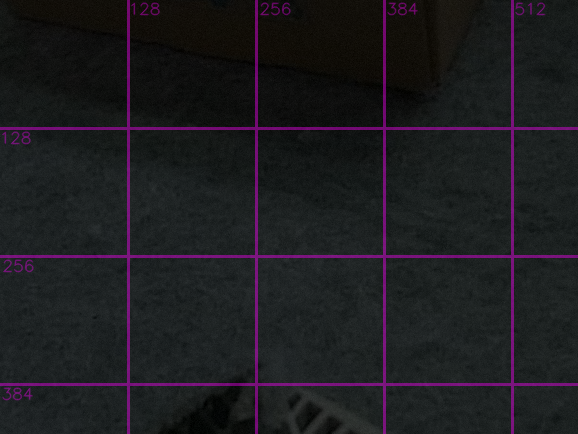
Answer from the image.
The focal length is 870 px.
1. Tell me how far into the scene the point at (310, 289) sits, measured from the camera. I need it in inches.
8.3
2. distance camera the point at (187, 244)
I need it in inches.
8.9
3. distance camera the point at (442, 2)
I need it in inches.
8.5
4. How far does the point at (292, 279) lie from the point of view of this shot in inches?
8.4
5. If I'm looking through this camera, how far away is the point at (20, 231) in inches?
9.4
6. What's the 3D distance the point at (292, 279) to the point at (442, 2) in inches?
3.0
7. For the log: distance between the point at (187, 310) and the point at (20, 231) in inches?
2.3
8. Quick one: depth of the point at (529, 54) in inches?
9.4
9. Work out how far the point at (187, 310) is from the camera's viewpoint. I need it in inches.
8.4
